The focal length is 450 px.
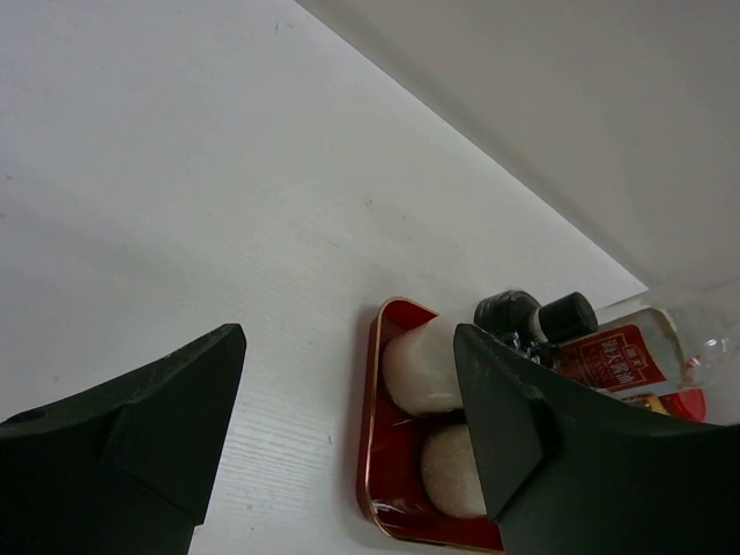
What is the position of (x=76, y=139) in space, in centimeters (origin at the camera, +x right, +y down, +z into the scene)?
(-16.7, -8.5, 26.2)

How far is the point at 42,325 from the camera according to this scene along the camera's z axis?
0.215 m

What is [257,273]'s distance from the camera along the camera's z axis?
30.2 centimetres

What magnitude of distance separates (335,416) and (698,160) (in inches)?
24.11

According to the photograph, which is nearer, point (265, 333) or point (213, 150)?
point (265, 333)

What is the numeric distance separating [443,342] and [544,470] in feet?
0.720

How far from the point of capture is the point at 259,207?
12.83 inches

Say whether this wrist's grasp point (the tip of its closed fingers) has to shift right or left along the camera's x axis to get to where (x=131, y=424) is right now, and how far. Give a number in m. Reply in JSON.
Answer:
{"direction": "left", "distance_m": 0.036}

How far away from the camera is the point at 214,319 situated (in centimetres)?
27.1

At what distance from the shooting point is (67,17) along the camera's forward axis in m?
0.291

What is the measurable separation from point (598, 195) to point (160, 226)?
0.630m

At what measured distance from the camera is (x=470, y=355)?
0.130m

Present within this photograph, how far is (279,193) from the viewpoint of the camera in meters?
0.343

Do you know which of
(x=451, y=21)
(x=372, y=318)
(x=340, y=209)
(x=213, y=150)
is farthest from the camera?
(x=451, y=21)

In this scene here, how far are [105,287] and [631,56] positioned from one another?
57.2 cm

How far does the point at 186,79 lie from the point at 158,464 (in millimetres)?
320

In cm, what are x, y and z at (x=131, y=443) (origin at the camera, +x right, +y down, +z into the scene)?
(-4.1, 2.8, 7.9)

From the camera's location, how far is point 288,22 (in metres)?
0.442

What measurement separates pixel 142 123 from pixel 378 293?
0.207m

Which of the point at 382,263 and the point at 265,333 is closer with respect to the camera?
the point at 265,333

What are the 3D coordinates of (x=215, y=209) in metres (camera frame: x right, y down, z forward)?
(-0.098, -0.050, 0.302)

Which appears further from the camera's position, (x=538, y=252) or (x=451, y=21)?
(x=538, y=252)

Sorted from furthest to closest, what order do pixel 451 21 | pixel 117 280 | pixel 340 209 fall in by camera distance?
pixel 451 21 → pixel 340 209 → pixel 117 280

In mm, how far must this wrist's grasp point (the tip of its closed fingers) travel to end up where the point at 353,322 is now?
189

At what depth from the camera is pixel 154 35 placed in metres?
0.330

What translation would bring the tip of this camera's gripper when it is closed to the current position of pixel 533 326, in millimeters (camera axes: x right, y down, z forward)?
(104, 8, 110)

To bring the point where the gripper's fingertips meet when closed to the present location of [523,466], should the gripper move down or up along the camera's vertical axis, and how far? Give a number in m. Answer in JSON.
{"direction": "down", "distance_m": 0.019}
